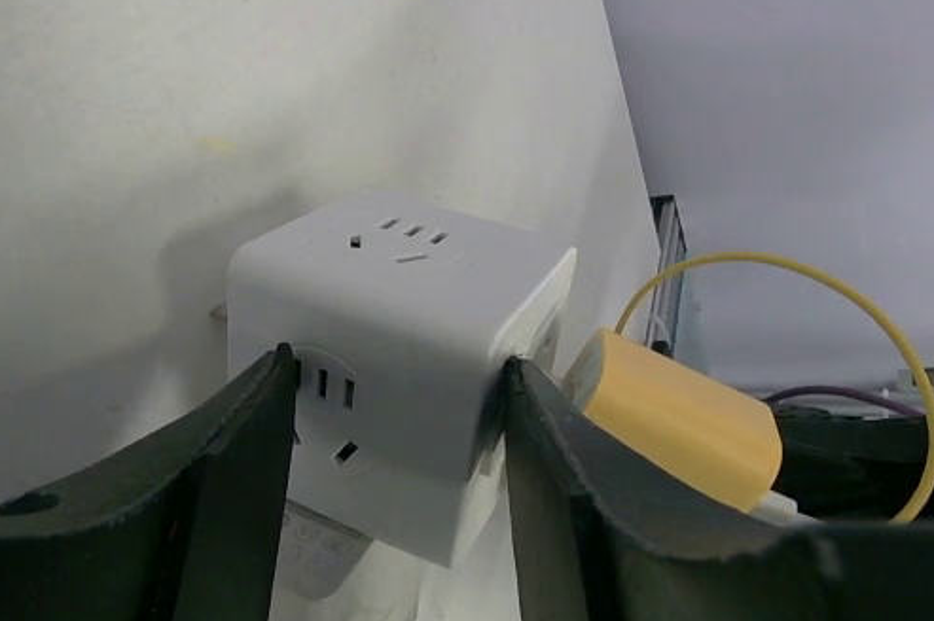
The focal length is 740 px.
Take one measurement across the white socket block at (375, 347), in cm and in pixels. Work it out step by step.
Actual size ≈ 7.8 cm
Edges: (312, 510), (431, 207)
Size in the image = √((431 − 312)² + (510 − 207)²) = 326 px
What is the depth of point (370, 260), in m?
0.16
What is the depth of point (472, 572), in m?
0.30
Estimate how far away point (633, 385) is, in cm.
18.5
